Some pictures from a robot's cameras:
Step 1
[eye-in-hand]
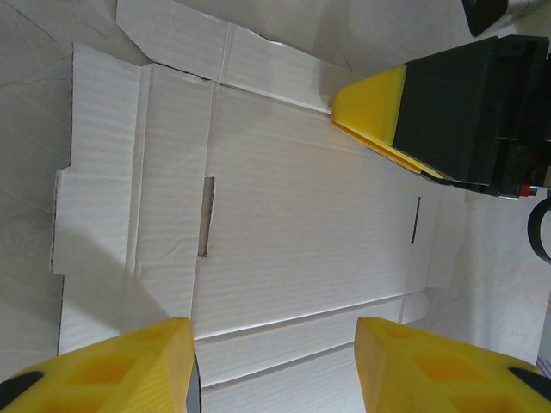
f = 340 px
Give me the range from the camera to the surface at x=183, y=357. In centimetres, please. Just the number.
8.7
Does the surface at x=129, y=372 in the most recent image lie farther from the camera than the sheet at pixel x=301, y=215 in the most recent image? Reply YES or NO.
NO
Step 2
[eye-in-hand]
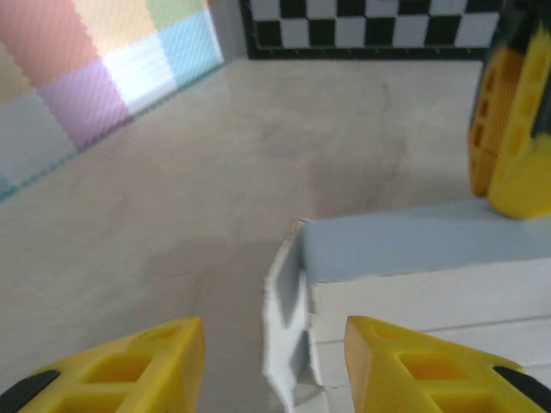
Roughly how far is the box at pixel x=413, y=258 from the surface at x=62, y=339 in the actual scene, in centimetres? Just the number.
26.9
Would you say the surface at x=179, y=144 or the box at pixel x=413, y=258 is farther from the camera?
surface at x=179, y=144
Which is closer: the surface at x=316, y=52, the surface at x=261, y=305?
surface at x=261, y=305
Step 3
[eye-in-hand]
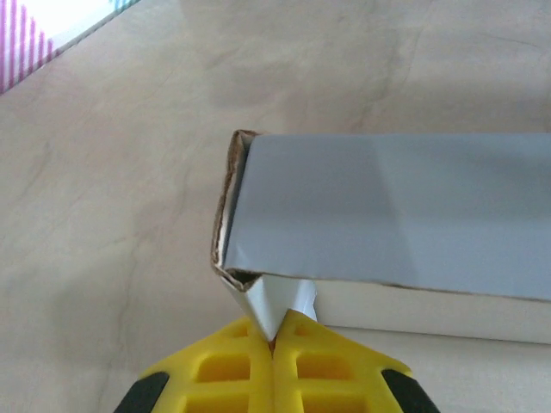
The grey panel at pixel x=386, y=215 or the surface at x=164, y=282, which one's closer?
grey panel at pixel x=386, y=215
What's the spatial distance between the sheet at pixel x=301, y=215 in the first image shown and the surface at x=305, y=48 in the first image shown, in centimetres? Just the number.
9.7
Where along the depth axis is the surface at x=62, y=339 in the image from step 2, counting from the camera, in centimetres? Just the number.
26.2
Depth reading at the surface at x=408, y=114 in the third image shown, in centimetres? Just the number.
23.7
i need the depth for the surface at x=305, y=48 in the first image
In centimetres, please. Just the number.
19.1
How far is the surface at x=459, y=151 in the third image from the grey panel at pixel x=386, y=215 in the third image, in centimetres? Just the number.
2.0
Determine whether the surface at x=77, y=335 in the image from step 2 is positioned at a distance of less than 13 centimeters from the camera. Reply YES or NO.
NO
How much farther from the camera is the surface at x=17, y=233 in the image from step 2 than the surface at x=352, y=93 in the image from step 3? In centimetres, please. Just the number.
9.0
